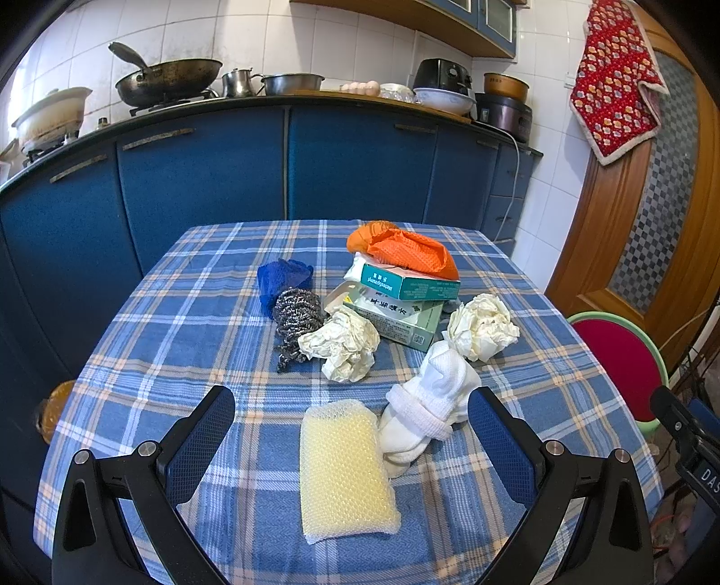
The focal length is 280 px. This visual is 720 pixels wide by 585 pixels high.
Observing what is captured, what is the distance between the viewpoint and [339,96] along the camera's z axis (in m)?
0.505

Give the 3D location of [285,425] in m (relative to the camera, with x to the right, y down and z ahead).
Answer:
(-0.047, 0.081, 0.176)

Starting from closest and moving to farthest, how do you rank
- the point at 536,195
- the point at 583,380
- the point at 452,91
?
the point at 583,380 < the point at 452,91 < the point at 536,195

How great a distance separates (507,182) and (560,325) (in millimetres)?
1030

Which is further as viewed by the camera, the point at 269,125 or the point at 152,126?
the point at 269,125

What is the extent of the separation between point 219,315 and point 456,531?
0.905ft

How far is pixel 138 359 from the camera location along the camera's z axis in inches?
7.95

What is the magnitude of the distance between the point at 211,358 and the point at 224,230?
0.301 m

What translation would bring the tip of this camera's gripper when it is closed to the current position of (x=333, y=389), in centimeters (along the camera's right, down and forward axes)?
(-1.5, 2.8, 7.3)

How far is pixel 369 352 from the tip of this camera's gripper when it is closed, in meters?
0.067

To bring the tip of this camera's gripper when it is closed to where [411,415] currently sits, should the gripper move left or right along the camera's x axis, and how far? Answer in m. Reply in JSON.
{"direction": "right", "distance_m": 0.035}

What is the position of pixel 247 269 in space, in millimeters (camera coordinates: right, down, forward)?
(-135, -48, 332)

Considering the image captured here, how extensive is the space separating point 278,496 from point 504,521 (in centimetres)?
14.5

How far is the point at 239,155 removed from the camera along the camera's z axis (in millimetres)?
495

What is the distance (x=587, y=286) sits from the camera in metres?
0.977

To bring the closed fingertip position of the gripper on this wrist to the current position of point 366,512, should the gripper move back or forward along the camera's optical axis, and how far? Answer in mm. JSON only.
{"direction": "back", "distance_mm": 20}

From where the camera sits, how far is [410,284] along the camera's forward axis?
217mm

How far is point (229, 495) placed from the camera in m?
0.129

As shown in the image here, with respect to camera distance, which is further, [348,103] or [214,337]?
[348,103]

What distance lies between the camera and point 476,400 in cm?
9.8

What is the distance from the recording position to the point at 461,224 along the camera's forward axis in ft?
3.307

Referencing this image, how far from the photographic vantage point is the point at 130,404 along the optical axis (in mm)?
164

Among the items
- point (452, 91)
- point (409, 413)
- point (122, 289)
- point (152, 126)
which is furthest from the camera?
point (452, 91)

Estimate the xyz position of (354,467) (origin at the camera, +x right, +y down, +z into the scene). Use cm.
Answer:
(0.0, 8.6, 13.2)

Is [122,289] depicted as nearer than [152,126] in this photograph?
No

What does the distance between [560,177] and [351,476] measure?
1.509 m

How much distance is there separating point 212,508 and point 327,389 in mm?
123
